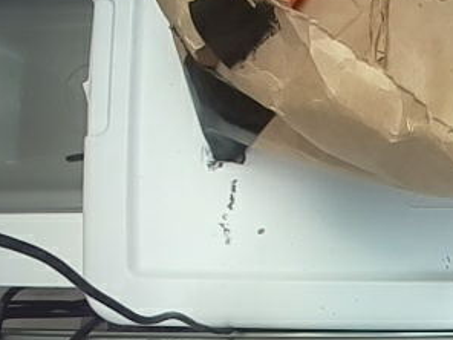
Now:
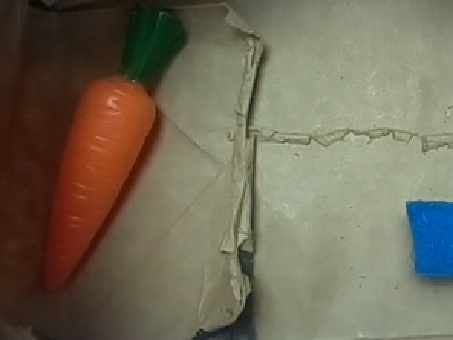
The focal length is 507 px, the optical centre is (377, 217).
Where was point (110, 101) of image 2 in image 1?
out of view
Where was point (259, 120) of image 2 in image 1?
out of view
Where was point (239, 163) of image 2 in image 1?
[378, 4]
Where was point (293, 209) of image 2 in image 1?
[415, 45]
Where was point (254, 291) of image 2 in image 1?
hidden
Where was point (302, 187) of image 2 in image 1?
[423, 29]
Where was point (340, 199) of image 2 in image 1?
[452, 40]
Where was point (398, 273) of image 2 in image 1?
out of view
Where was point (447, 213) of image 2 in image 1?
out of view
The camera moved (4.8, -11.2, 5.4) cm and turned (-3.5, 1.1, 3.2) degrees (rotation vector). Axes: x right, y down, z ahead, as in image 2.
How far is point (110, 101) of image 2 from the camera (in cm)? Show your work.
In image 1: out of view, so can't triangulate
Depth: about 19.8 cm
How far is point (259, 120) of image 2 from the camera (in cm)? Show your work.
In image 1: out of view, so can't triangulate
Depth: about 22.3 cm
